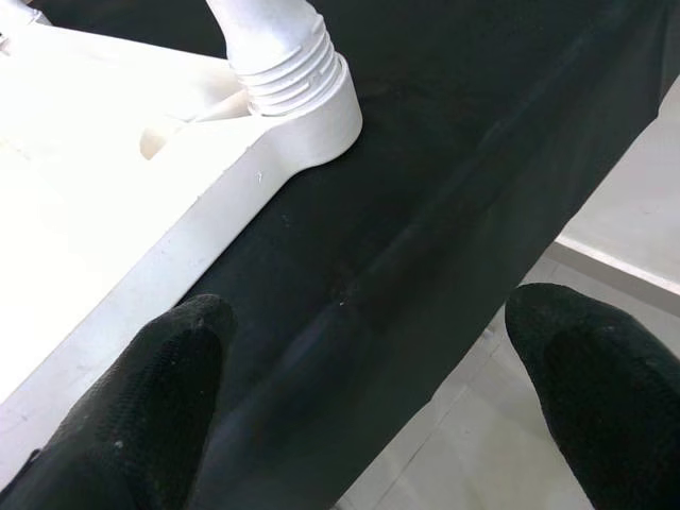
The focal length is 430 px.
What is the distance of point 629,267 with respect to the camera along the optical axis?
2.699 feet

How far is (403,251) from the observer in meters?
0.205

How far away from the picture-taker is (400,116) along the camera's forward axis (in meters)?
0.243

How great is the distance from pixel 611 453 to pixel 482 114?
19.2 centimetres

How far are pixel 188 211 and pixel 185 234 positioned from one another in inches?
0.45

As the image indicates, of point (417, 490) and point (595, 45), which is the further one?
point (417, 490)

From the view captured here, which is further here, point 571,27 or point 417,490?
point 417,490

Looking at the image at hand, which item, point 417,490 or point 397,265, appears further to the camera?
point 417,490

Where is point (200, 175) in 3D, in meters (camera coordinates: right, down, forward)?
(-0.070, -0.040, 0.216)

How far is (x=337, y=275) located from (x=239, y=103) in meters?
0.097

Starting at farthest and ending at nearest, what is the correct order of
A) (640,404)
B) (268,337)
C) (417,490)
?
1. (417,490)
2. (268,337)
3. (640,404)

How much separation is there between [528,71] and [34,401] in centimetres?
29.0

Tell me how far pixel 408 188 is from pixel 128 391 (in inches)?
6.83

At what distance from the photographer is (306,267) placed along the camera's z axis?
211mm

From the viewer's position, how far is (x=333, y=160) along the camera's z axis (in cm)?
24.1

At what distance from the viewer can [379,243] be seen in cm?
20.6

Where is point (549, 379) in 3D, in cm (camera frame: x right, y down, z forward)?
(4.0, 2.4, 8.5)

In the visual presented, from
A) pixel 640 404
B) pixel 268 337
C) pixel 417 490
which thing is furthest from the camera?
pixel 417 490

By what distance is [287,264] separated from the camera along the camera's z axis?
0.215 m

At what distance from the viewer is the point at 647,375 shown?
0.064 meters

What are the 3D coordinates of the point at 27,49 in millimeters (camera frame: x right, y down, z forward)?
(-262, -174, 364)

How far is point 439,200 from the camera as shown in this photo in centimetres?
21.2
